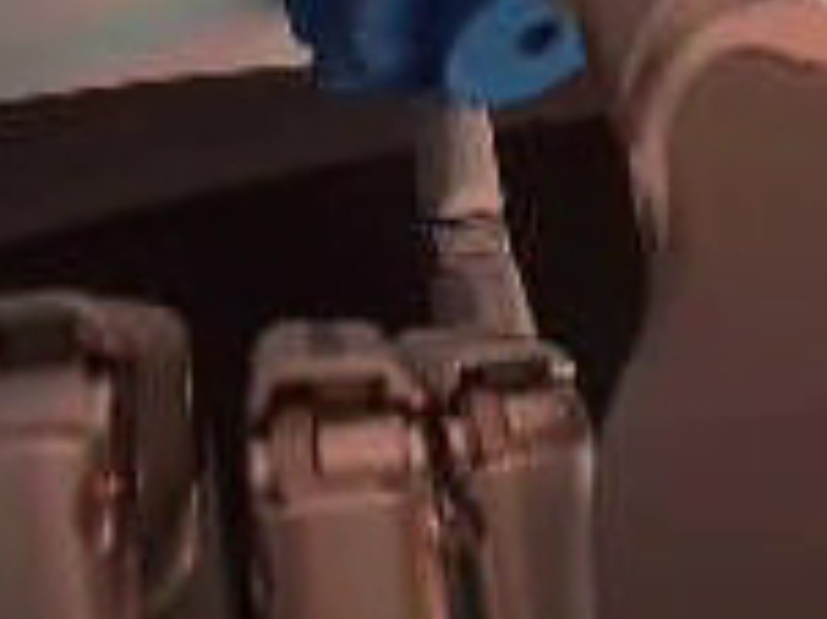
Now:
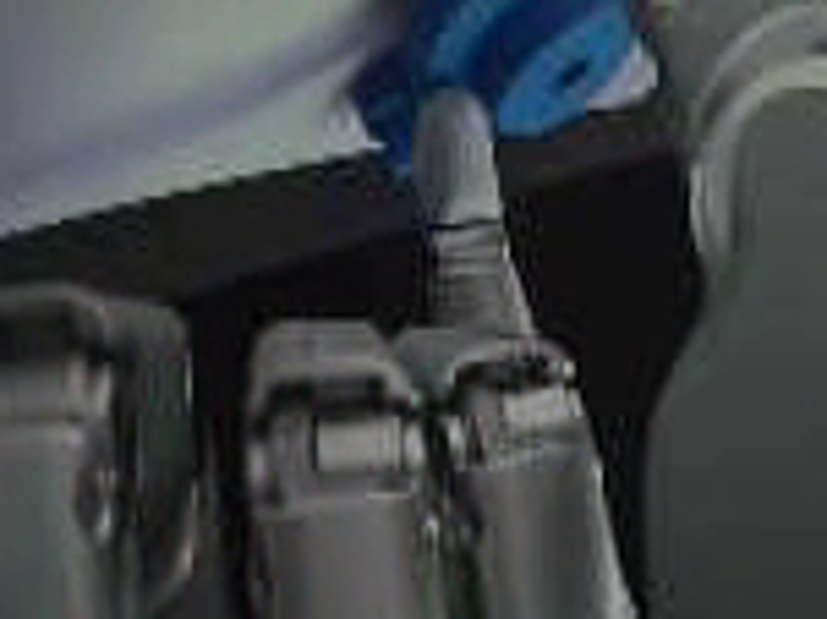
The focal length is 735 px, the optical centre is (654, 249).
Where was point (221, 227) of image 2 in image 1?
[150, 135]
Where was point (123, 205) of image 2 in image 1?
[34, 99]
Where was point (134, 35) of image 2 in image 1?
out of view
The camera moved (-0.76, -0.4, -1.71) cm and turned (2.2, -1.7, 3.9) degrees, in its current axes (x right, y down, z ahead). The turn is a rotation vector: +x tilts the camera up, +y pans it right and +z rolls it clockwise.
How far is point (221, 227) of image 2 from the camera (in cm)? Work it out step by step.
In image 1: (150, 135)
Lens distortion: too large to triangulate
Depth by eye: about 20.3 cm
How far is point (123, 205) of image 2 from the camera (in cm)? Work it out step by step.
In image 1: (34, 99)
Lens distortion: too large to triangulate
Depth by eye: about 15.0 cm
